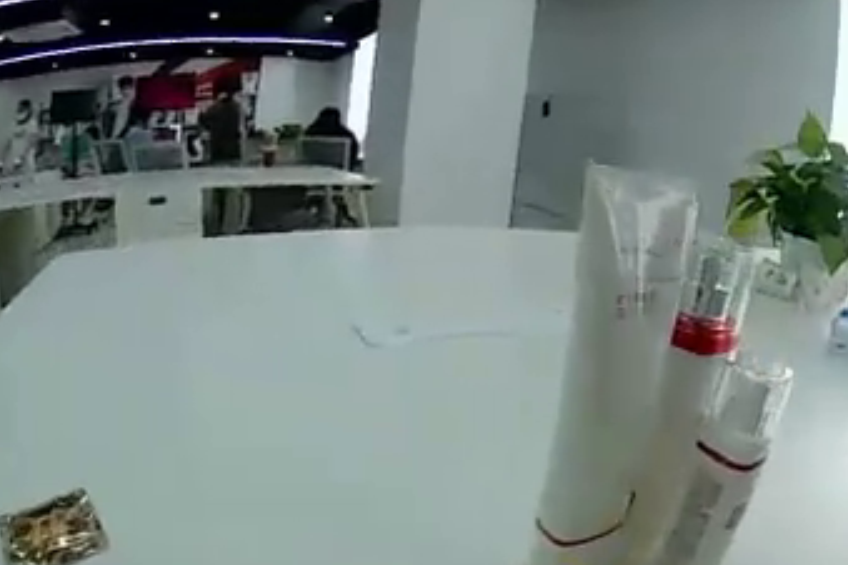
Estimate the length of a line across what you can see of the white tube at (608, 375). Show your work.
True span ≈ 3.9 cm
Edges: (563, 368), (660, 383)
Apparent span = √((660 − 563)² + (383 − 368)²) = 98 px
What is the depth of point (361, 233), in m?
0.985
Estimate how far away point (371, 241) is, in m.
0.940
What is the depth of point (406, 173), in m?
2.624
